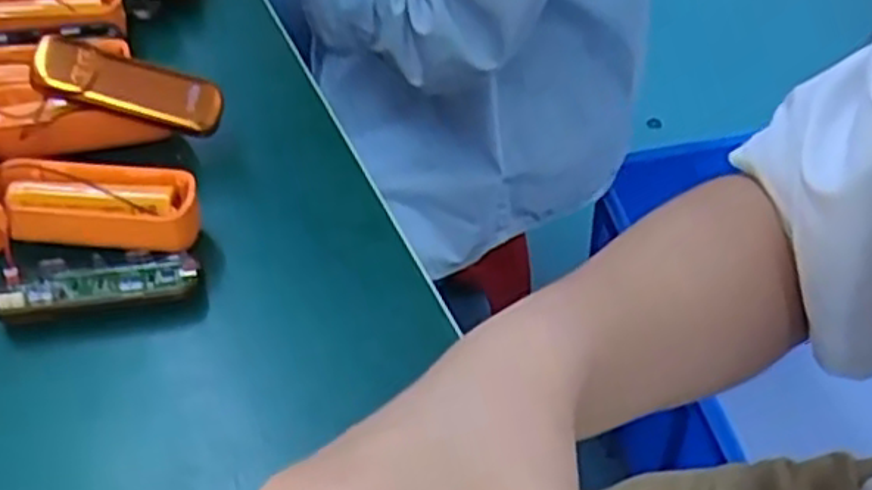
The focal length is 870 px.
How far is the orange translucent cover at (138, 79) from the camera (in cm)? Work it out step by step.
Edge pixels: (34, 57), (221, 116)
Actual span ≈ 9.1 cm
Apparent span = √((221 - 34)² + (116 - 57)²) = 196 px
Depth = focal length × actual span / apparent span = 870 × 9.1 / 196 = 40.4 cm
